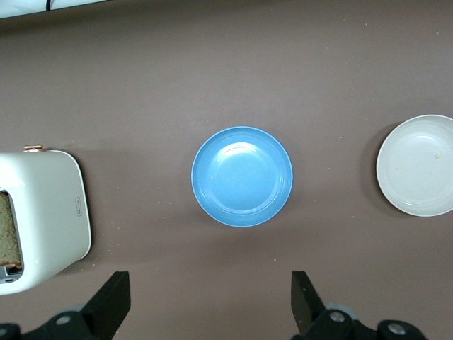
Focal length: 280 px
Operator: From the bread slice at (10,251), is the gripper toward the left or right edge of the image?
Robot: right
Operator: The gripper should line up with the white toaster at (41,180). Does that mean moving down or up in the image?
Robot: up
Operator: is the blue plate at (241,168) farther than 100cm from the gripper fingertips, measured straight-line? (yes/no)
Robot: no
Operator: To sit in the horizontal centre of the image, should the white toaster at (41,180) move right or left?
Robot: right
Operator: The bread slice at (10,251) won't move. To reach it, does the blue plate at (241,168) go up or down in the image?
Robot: down
